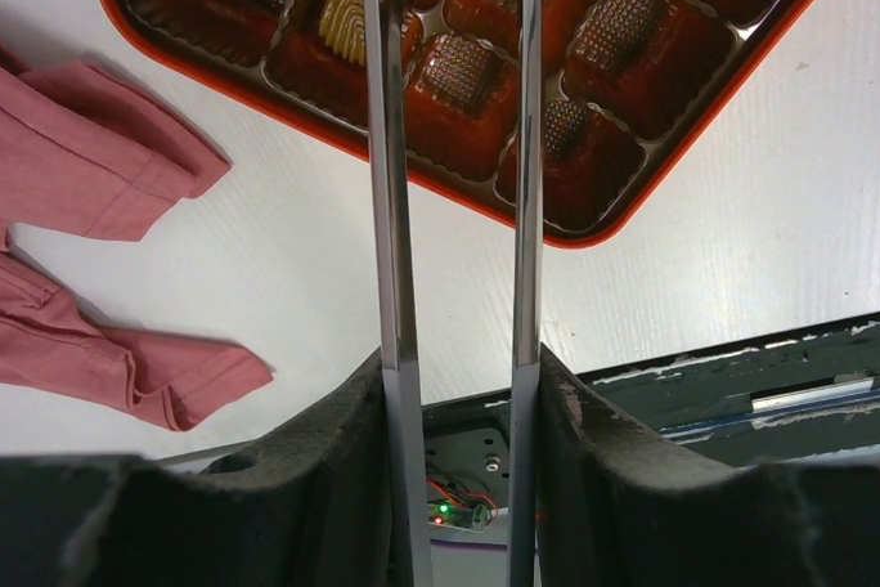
1. How far apart are the fingertips and the pink cloth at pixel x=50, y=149 in centimeters? Return JSON.
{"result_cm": 19}
2. How far apart are the fingertips and the orange compartmented box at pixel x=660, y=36 in centimeters? Return JSON.
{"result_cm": 13}
